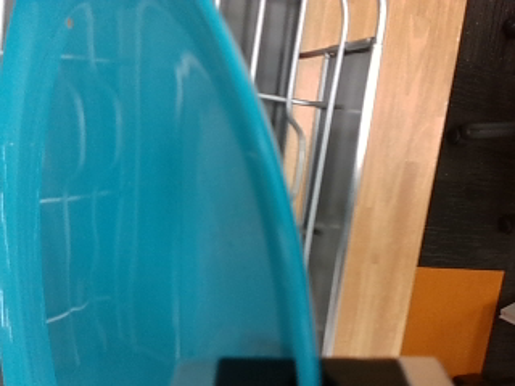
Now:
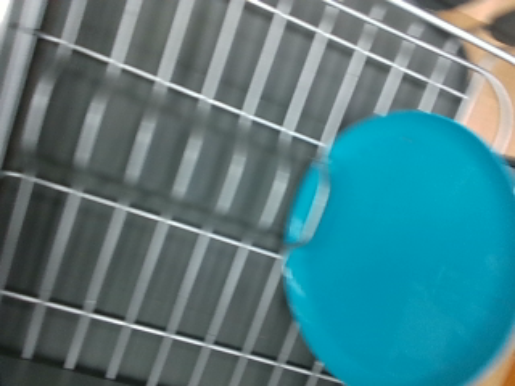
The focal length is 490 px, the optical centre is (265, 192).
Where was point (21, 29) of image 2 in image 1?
out of view
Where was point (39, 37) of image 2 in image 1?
out of view
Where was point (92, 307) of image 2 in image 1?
out of view
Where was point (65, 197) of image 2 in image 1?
out of view
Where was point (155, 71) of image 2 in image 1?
out of view
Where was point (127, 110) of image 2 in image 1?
out of view
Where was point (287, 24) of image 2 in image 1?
out of view
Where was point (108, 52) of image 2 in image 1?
out of view
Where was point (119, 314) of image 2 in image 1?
out of view
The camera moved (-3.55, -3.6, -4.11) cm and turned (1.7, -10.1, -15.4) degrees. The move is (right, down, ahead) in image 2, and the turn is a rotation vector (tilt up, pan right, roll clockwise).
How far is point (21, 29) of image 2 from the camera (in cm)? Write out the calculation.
Same point in image 1: out of view, so can't triangulate
Depth ≈ 29.0 cm
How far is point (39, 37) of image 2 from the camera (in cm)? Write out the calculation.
Same point in image 1: out of view, so can't triangulate
Depth ≈ 31.5 cm
